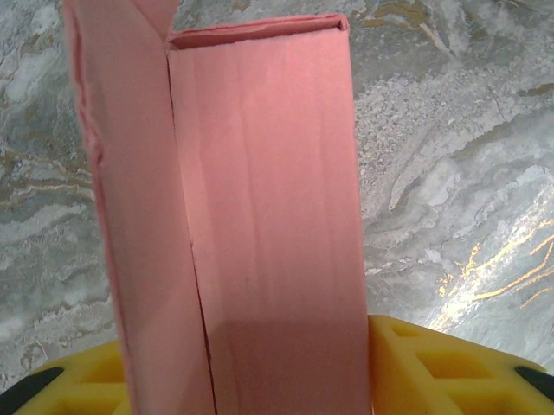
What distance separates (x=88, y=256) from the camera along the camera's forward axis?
19.8cm

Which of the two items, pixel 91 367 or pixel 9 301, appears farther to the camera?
pixel 9 301

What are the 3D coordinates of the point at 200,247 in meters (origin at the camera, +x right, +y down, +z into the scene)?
(-0.018, 0.009, 0.076)

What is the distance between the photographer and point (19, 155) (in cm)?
19.4

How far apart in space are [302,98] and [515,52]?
146 millimetres

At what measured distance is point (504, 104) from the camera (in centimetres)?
16.1

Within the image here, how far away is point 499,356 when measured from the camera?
0.217 feet

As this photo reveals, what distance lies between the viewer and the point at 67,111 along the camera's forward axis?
187 millimetres

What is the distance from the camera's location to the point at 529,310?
173 mm

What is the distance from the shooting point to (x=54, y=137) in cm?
19.0

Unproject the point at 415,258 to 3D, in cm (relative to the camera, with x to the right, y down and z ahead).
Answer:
(7.0, 2.6, 17.6)

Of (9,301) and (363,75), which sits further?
(9,301)

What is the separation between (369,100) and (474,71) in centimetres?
5.1

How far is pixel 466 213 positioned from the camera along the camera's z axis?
170mm

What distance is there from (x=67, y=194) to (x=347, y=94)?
0.186m

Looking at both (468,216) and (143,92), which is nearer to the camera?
(143,92)

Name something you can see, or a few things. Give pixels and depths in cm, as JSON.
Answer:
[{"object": "pink thin-card paper box", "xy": [267, 215], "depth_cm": 7.5}]

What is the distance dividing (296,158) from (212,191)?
2.0 cm
